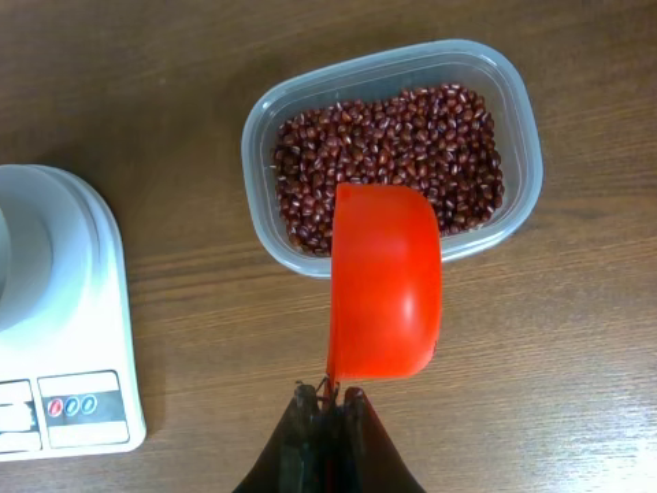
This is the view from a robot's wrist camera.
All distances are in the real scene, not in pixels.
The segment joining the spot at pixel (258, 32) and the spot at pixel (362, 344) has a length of 0.315 m.
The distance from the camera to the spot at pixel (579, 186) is 0.291 m.
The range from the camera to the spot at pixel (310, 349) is 0.318 m.
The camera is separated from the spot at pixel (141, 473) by 0.337 m.
